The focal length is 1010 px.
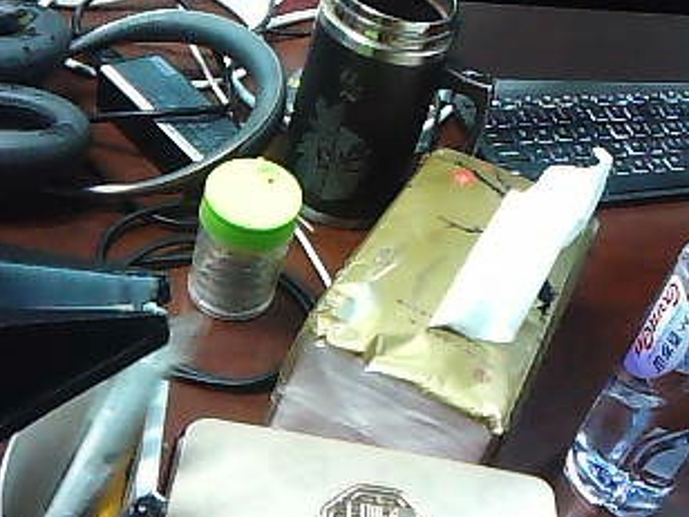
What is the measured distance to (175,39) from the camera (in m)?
0.71

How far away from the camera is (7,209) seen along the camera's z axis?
1.982ft

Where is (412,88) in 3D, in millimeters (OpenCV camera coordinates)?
(40, -100, 592)

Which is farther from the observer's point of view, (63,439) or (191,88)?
(191,88)

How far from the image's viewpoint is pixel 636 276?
69.7 cm

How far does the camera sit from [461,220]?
0.54 m

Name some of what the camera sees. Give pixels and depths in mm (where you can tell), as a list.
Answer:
- steel-and-black tumbler (372, 77): 584 mm
- water bottle (681, 368)
- tissue pack (430, 292): 493 mm

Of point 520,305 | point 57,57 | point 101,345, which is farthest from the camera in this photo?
point 57,57

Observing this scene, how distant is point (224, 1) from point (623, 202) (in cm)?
35.1

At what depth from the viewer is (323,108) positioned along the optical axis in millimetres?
612

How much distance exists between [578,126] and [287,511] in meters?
0.49

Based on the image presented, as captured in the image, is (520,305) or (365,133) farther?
(365,133)

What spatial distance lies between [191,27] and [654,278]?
1.201 feet

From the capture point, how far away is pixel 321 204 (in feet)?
2.14

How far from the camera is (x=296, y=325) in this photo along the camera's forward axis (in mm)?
593

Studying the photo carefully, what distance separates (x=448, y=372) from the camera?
1.528 ft

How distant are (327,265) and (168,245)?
9.5 cm

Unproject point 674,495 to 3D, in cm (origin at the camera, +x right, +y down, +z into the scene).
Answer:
(18.3, 13.1, 56.8)
